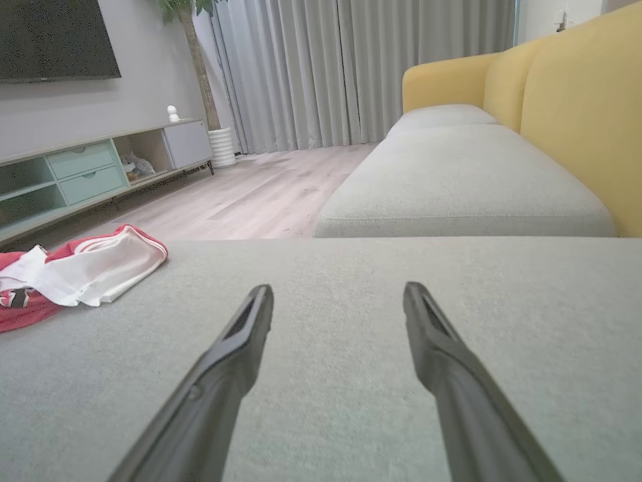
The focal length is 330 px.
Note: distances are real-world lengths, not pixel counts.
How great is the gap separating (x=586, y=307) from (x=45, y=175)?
2479 mm

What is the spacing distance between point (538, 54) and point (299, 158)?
2393 mm

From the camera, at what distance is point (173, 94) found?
3231mm

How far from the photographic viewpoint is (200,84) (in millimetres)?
3311

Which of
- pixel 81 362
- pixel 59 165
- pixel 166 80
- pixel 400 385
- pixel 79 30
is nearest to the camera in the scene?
pixel 400 385

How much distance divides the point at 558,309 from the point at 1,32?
281.4 cm

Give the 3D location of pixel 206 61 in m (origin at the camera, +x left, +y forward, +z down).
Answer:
(1.201, 3.633, -1.883)

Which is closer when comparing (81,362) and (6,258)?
(81,362)

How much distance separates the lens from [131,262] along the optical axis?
0.428m

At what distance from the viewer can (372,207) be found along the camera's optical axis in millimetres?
670

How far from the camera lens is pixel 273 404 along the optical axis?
8.36 inches

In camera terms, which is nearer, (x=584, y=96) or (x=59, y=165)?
(x=584, y=96)

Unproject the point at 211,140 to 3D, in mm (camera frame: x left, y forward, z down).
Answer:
(1078, 3366, -982)

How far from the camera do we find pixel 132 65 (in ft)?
9.226

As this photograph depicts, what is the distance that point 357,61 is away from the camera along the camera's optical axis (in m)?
3.488

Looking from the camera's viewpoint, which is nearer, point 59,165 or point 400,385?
point 400,385

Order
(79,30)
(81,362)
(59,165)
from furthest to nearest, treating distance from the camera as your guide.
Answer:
(79,30), (59,165), (81,362)

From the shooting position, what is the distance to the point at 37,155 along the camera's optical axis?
1.815 m

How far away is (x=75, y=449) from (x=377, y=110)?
149.85 inches

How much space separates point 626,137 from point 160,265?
827 millimetres

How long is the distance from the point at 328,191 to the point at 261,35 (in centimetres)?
249.0

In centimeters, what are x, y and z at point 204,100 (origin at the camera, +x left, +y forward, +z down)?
(114.7, 337.7, -137.5)

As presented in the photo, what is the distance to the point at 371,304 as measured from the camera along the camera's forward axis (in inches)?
11.49
